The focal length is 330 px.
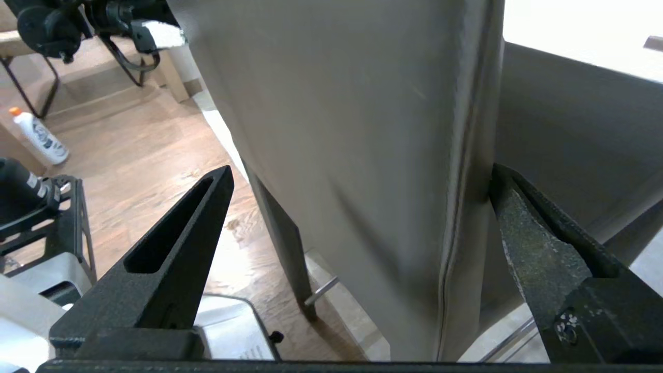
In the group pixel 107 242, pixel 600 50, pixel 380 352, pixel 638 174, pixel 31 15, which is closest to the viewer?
pixel 638 174

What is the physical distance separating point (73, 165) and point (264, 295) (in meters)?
1.196

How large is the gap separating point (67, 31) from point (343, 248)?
1.501 feet

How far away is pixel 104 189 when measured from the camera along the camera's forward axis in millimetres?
1282

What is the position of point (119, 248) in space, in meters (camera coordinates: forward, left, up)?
(1.056, 0.686, -0.195)

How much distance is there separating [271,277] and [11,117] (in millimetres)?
1345

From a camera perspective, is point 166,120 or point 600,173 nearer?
point 600,173

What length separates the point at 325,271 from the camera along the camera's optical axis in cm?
88.3

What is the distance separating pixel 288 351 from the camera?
0.756 m

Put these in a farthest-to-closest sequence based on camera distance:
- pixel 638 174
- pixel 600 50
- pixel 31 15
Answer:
pixel 600 50 > pixel 31 15 > pixel 638 174

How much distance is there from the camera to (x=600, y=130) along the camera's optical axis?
0.311 m

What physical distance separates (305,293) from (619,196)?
1.952ft

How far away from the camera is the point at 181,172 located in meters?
1.276

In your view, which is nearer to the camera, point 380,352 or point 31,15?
point 31,15

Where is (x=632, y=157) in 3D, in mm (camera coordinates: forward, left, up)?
(284, -258, 26)

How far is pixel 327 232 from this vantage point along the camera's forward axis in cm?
24.2

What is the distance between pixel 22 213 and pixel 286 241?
1.327 feet

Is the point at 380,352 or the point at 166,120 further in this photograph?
the point at 166,120

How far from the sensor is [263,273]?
0.908 meters

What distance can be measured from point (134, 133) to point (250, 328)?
1.339 m

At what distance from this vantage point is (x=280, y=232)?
56.6cm

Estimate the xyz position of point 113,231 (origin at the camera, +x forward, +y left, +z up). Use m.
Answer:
(1.114, 0.747, -0.148)

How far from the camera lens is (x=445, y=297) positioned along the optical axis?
14.9cm
